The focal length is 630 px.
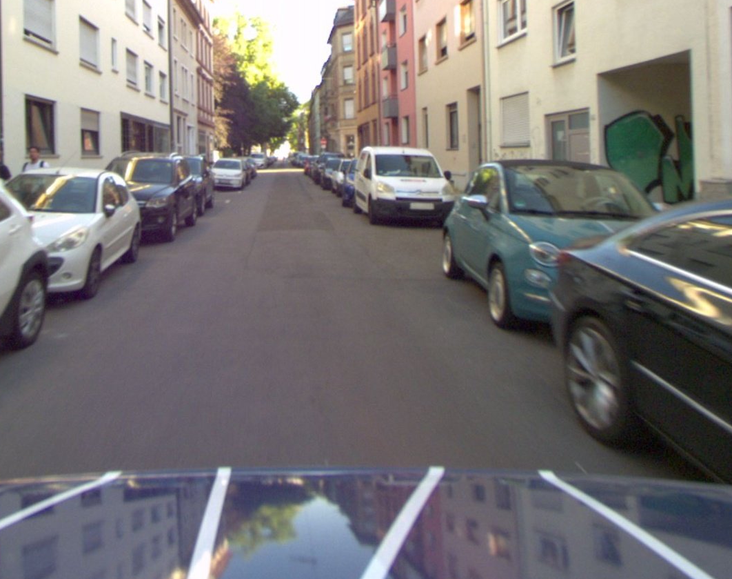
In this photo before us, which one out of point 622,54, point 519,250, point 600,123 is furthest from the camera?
point 600,123

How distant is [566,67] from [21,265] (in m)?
12.5

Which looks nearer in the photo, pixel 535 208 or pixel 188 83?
pixel 535 208

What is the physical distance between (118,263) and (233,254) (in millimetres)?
2618

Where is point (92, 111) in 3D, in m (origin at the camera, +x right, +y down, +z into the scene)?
(-8.22, -5.18, 17.18)

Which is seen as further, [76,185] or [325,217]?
[325,217]

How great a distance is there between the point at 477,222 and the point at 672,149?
7825mm

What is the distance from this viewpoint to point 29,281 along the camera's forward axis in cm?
484

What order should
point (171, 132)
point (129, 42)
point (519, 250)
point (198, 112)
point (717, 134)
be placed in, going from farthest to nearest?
point (198, 112) > point (171, 132) > point (129, 42) > point (717, 134) > point (519, 250)

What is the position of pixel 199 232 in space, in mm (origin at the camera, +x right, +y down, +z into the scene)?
(-3690, -1187, 13499)

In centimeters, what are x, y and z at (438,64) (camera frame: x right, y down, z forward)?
(277, -876, 2462)

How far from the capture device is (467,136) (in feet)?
71.2

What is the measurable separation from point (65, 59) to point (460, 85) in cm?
1334

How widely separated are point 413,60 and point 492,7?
11.2m

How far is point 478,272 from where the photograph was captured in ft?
22.6

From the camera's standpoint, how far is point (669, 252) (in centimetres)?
343

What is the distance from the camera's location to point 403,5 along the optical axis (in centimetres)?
3056

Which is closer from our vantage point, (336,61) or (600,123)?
(600,123)

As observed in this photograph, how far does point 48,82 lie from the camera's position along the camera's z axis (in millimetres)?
13666

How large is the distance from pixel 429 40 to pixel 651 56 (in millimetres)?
16134

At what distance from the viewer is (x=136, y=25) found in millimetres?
22290

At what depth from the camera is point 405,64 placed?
31721 millimetres

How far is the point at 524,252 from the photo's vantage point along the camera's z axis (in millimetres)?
5730
